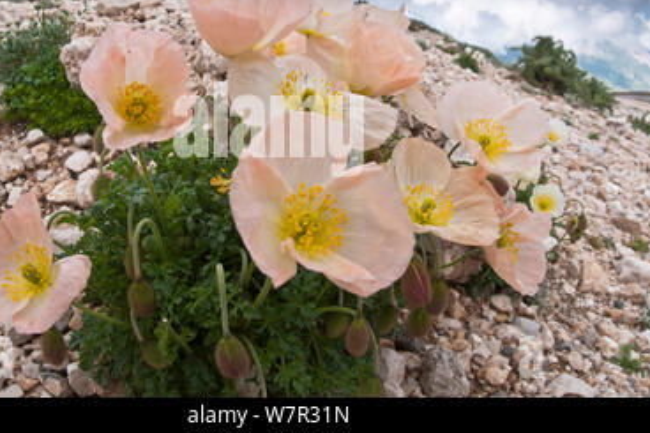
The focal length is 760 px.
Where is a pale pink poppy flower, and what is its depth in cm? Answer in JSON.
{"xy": [318, 209], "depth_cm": 19.6}
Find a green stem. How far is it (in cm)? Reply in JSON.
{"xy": [223, 299], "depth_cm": 19.3}
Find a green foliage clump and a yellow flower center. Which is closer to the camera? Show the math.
Green foliage clump: at (196, 294), depth: about 23.1 cm
Yellow flower center: at (313, 221), depth: about 19.6 cm
Depths: 19.6 < 23.1
Answer: yellow flower center
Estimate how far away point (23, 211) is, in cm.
20.8
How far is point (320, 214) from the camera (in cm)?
19.7
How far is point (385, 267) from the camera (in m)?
0.187
